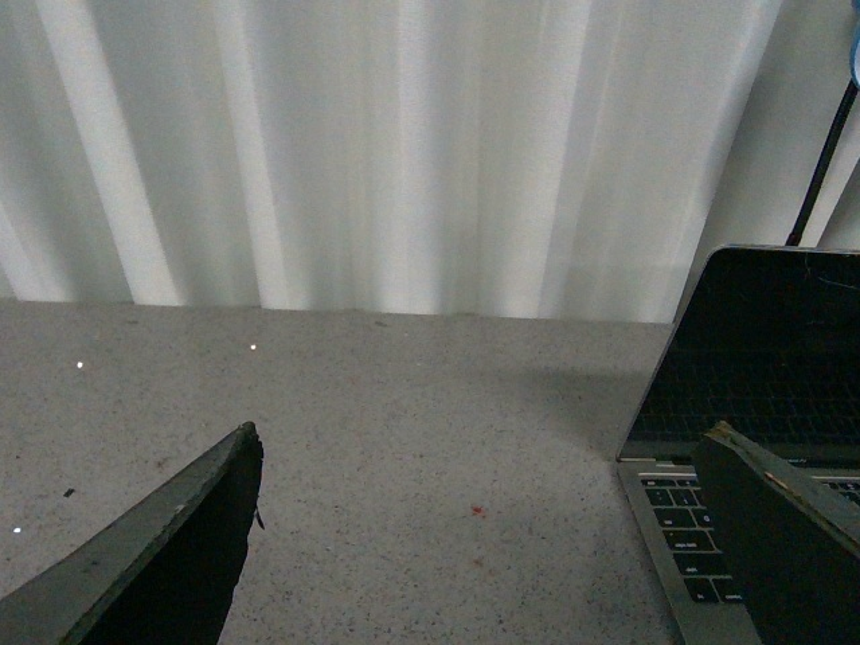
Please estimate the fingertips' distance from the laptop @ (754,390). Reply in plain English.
The laptop @ (754,390) is located 35.9 centimeters from the end effector's fingertips.
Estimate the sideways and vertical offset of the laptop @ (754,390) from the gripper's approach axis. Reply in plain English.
The alignment correction needed for the laptop @ (754,390) in the gripper's own frame is 22.5 centimeters to the right and 15.8 centimeters down.
